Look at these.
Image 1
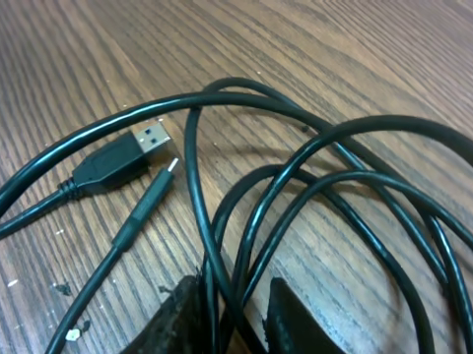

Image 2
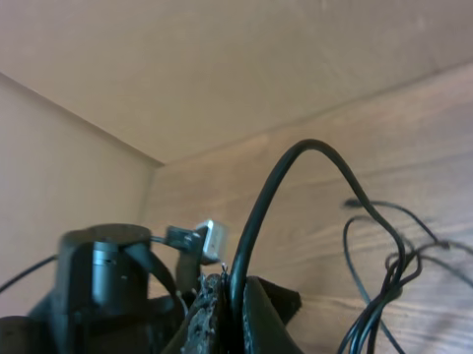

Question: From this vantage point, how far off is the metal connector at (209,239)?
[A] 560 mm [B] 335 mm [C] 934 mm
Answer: [B] 335 mm

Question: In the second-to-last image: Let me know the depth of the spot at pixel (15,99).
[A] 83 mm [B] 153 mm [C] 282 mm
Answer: [B] 153 mm

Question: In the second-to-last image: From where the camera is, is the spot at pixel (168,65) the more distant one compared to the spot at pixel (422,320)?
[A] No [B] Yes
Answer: [B] Yes

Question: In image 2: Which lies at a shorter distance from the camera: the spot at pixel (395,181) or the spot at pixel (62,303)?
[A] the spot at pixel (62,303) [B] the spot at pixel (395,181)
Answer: [A] the spot at pixel (62,303)

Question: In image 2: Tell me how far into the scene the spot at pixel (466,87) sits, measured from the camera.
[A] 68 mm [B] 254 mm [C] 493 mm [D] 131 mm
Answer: [C] 493 mm

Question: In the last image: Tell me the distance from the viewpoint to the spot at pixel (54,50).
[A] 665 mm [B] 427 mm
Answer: [A] 665 mm

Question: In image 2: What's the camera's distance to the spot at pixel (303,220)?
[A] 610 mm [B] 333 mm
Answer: [A] 610 mm

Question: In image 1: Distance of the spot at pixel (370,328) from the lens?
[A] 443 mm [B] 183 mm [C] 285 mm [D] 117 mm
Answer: [D] 117 mm

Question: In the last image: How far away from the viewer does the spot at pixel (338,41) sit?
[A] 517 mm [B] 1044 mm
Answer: [A] 517 mm

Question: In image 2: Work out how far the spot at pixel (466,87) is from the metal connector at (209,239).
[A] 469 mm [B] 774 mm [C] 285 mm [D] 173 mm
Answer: [A] 469 mm

